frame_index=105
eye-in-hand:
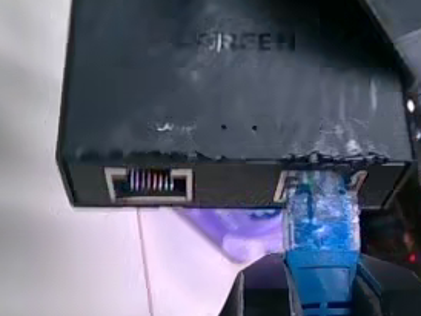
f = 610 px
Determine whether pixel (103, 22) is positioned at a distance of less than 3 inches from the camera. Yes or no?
no

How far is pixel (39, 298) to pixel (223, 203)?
6 inches

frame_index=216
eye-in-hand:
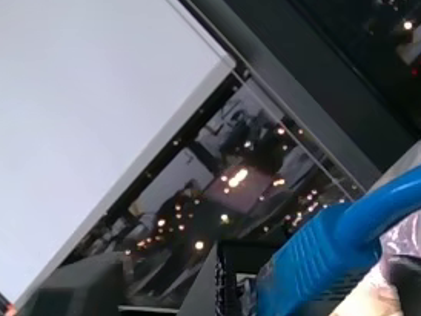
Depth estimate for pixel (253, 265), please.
5 inches

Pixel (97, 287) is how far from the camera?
3 inches

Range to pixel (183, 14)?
44 inches

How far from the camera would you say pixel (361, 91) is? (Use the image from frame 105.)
4 inches

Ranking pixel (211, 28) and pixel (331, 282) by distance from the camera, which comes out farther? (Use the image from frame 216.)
pixel (211, 28)

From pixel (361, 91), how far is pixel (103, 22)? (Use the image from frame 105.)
2 inches

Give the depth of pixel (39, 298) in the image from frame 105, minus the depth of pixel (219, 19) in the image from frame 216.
-35 inches

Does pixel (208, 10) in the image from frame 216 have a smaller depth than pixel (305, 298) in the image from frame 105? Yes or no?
no

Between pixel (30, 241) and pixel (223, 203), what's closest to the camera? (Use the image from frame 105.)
pixel (223, 203)

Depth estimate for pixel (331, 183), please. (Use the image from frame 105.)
4 inches

